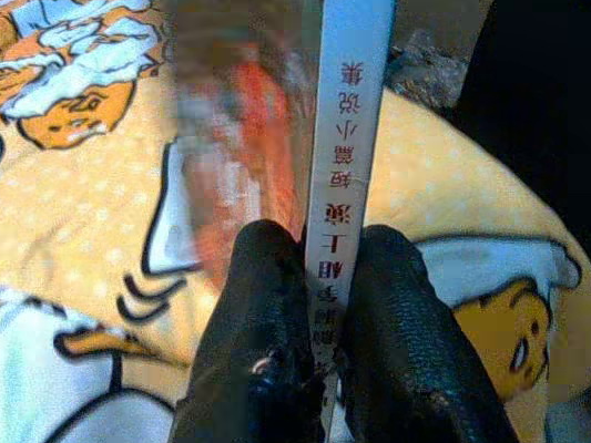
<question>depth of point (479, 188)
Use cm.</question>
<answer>36 cm.</answer>
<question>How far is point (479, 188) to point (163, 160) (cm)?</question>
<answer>Just about 26 cm.</answer>
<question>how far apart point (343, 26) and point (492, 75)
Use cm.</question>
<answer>Close to 89 cm.</answer>
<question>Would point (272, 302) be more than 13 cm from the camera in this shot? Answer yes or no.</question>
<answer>No.</answer>
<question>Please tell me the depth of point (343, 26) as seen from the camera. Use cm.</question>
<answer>Depth: 6 cm.</answer>
